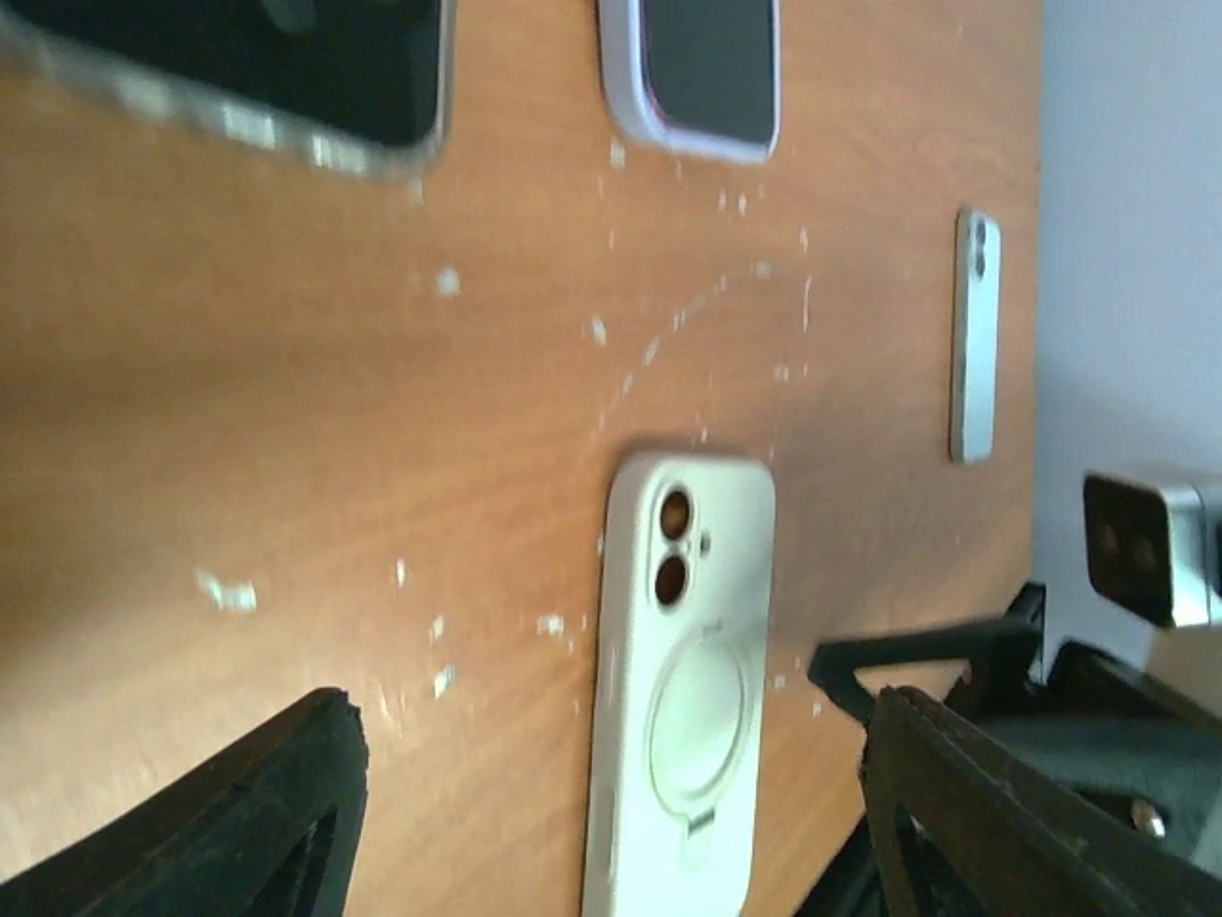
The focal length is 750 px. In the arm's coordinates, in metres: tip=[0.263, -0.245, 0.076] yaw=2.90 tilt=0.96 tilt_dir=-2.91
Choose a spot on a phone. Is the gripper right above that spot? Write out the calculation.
Phone: pixel (978, 234)
Spot straight below the gripper: (327, 642)
Gap right in the picture: about 0.408 m
Gap up in the picture: about 0.150 m
Picture right, in the arm's axes = (cos(yaw), sin(yaw)) = (cos(2.90), sin(2.90)) = (-0.971, 0.239)
Picture up, in the arm's axes = (-sin(yaw), cos(yaw)) = (-0.239, -0.971)
Move = gap right * picture right + gap up * picture up = 0.408 * (-0.971, 0.239) + 0.150 * (-0.239, -0.971) = (-0.432, -0.048) m
Target = tip + move = (0.263, -0.245) + (-0.432, -0.048) = (-0.169, -0.293) m
Distance to move = sqrt((-0.432)^2 + (-0.048)^2) = 0.435 m
Lined up (within 0.02 m)? 0.435 >= 0.02, so no
